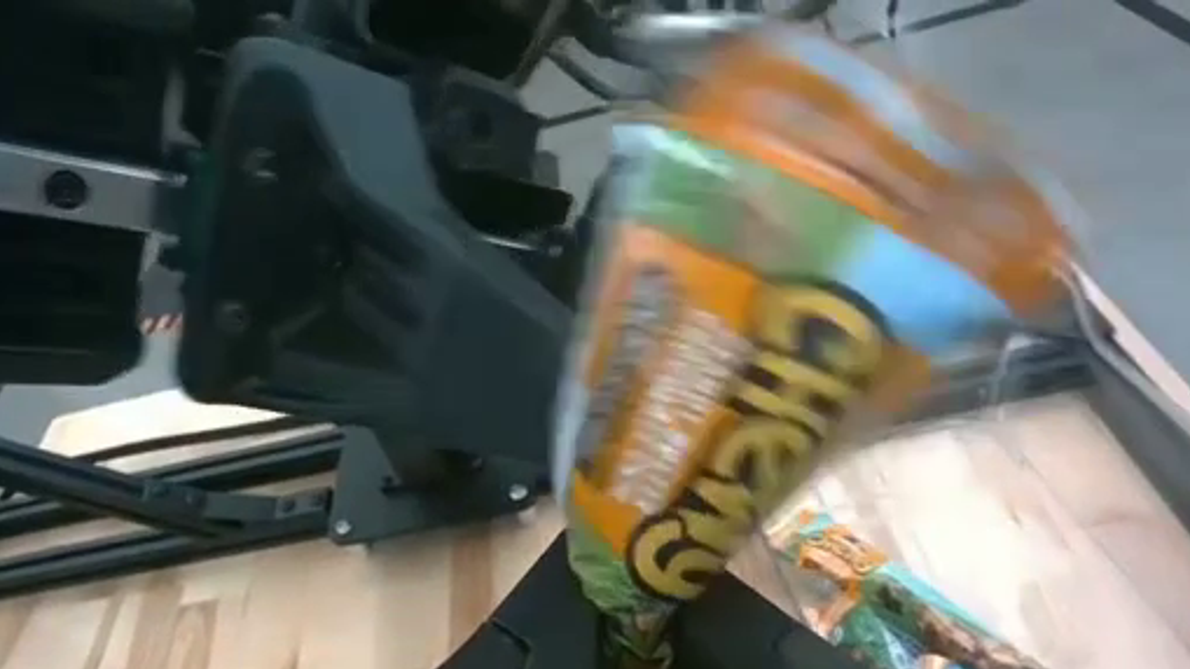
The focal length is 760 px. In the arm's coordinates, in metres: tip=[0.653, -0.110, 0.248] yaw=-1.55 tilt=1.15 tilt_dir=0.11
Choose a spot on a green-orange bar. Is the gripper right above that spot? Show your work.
Green-orange bar: pixel (772, 410)
Spot straight below the gripper: (612, 551)
Error right in the image ≈ 0.020 m
Error up in the image ≈ -0.011 m (measured in the arm's xy plane; from this camera angle, the point appears above the landing spot)
Image right, in the arm's axes = (cos(yaw), sin(yaw)) = (cos(-1.55), sin(-1.55)) = (0.021, -1.000)
Image up, in the arm's axes = (-sin(yaw), cos(yaw)) = (1.000, 0.021)
Move = error right × image right + error up × image up = 0.020 × (0.021, -1.000) + (-0.011) × (1.000, 0.021) = (-0.011, -0.020) m
Goal = tip + move = (0.653, -0.110) + (-0.011, -0.020) = (0.642, -0.130) m
Length of the move = √((-0.011)² + (-0.020)²) = 0.023 m
Lined up (within 0.02 m)? 0.023 ≥ 0.02, so no
